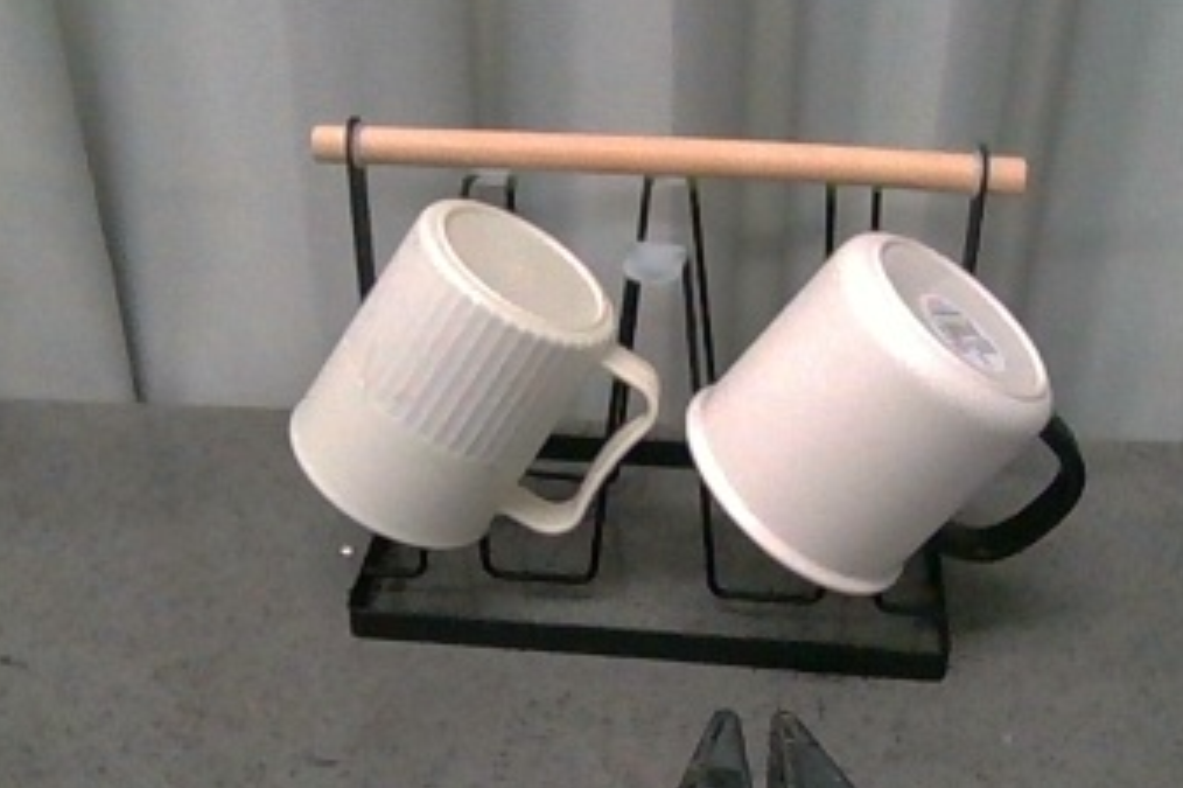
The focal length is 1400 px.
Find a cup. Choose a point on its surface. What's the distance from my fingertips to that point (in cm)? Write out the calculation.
Where the fingertips would meet: at (714, 746), depth ≈ 10.0 cm
Cup: at (481, 330), depth ≈ 43.6 cm
Forward = object depth - fingertip depth = 43.6 - 10.0 = 33.6 cm
Right of the fingertips ≈ -4.6 cm
Down from the fingertips ≈ -5.5 cm
Straight-line distance = √(forward² + right² + down²) = √(33.6² + (-4.6)² + (-5.5)²) = 34.4 cm
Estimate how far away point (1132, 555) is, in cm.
58.0
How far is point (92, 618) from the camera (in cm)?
54.3
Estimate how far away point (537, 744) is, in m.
0.48
